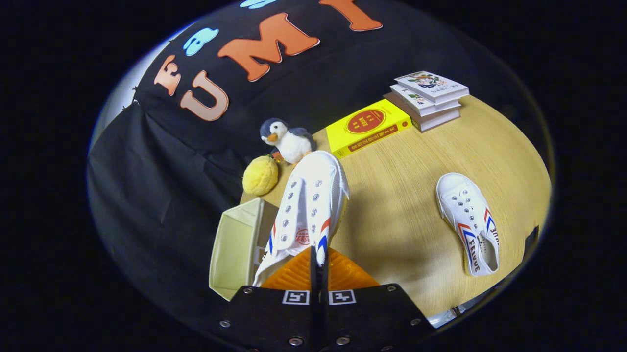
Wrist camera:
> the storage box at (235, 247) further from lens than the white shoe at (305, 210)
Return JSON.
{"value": true}
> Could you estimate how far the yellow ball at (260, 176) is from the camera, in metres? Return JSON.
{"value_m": 0.561}
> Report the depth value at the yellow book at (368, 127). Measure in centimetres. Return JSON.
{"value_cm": 45.2}
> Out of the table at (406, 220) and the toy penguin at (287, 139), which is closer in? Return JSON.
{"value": "table"}
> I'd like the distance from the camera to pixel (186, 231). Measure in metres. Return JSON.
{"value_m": 0.663}
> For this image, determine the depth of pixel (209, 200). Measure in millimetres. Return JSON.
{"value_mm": 920}
